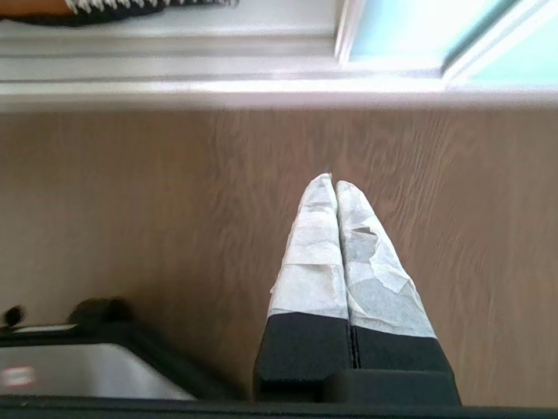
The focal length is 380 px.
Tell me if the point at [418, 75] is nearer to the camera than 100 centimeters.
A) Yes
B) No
A)
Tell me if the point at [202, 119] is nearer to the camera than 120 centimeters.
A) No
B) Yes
B)
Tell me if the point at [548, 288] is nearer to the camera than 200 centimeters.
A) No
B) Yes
B)
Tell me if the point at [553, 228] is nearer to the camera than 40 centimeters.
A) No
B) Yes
A)
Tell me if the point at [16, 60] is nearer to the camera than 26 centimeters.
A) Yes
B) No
B)
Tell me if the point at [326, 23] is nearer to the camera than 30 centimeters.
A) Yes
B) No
B)
